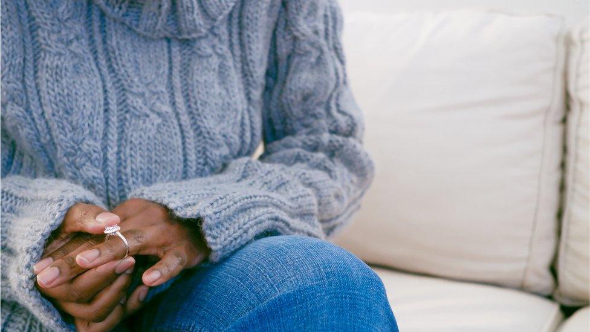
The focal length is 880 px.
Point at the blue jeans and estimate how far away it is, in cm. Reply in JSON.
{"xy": [274, 292], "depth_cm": 85.7}
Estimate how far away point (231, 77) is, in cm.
114.4
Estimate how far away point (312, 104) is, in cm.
121.3
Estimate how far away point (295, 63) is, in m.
1.207
